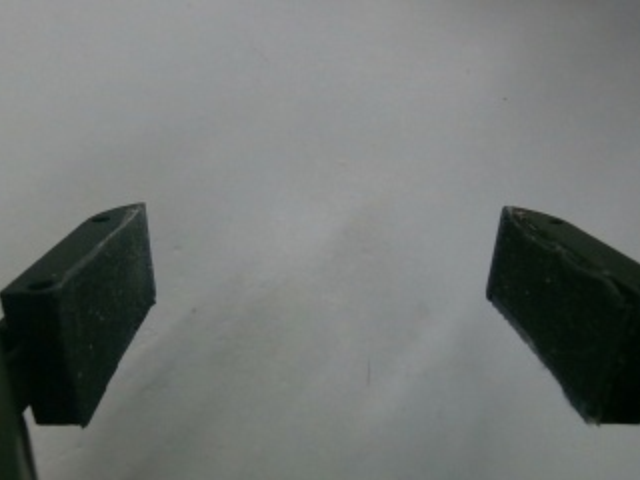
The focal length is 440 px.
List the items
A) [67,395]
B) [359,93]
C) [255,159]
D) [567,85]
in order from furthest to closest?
[567,85] → [359,93] → [255,159] → [67,395]

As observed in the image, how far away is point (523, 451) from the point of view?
0.130 metres

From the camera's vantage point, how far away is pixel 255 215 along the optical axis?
0.148 meters

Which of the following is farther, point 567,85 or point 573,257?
point 567,85

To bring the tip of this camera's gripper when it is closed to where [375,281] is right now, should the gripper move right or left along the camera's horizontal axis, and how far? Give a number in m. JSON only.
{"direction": "right", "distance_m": 0.020}

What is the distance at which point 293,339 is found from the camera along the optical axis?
13.3 centimetres

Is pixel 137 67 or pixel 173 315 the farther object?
pixel 137 67

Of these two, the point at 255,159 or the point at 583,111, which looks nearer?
the point at 255,159

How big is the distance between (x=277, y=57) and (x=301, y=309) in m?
0.109

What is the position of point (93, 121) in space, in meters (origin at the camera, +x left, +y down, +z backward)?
(0.083, -0.044, -0.154)

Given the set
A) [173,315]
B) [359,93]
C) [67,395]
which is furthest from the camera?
[359,93]

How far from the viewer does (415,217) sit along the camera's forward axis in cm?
15.9

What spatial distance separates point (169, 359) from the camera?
4.87 inches

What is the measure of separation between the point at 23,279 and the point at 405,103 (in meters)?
0.155

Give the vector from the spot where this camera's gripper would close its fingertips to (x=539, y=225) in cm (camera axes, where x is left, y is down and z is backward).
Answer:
(-4.6, 0.2, 1.8)

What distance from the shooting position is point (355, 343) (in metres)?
0.135

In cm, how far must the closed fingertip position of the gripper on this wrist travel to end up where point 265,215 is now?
4.5

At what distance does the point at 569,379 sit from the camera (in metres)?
0.079

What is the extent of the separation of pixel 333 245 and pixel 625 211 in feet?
0.389

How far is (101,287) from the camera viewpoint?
0.257 feet

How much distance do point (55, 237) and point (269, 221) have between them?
6.9 centimetres

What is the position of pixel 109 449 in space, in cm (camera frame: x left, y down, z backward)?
(5.6, 5.5, -11.1)

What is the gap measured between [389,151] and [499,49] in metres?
0.086

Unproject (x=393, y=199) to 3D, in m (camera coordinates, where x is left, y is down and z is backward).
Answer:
(-0.026, -0.015, -0.161)

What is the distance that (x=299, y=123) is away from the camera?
0.169m

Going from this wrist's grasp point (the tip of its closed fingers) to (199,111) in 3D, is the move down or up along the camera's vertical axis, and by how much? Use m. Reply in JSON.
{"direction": "up", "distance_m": 0.045}
